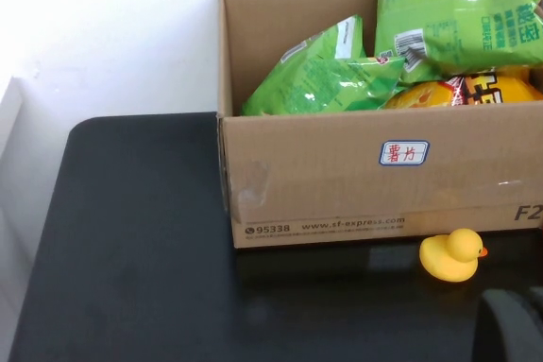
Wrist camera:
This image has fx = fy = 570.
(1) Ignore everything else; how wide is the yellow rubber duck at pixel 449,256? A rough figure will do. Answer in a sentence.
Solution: For the yellow rubber duck at pixel 449,256, the width is 2 in.
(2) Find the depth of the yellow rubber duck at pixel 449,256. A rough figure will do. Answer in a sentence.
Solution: Relative to the camera, the yellow rubber duck at pixel 449,256 sits at a depth of 20 in.
